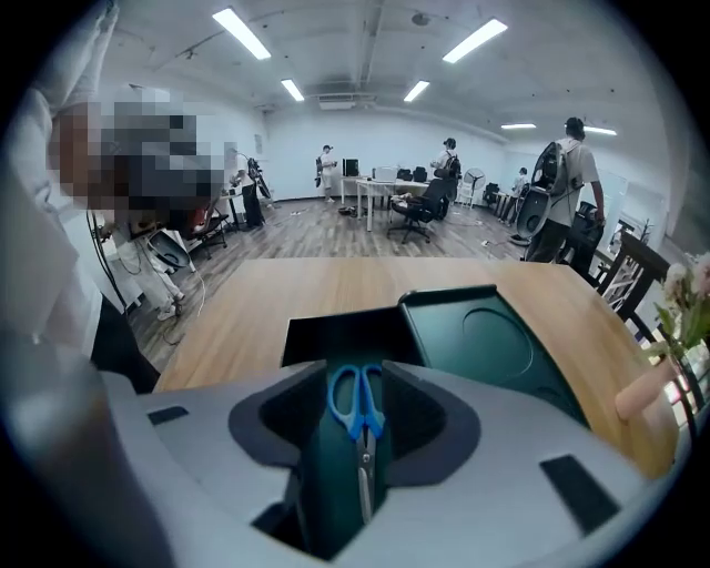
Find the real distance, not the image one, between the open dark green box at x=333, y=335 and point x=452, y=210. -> Roughly 536.7 cm.
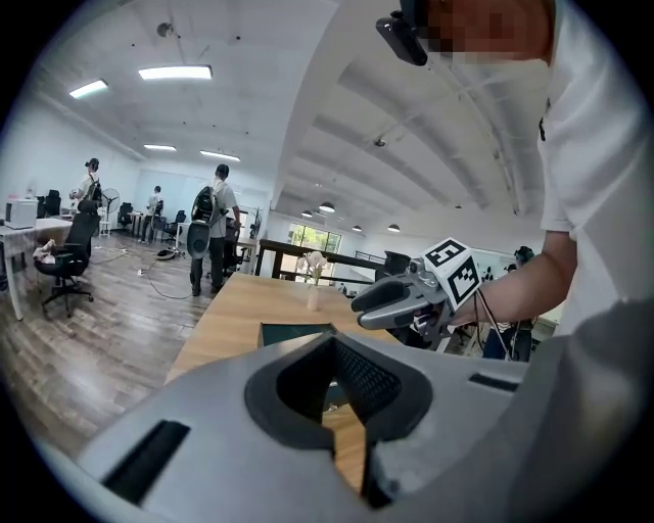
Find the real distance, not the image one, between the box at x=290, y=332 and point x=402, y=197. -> Roughly 636.3 cm.
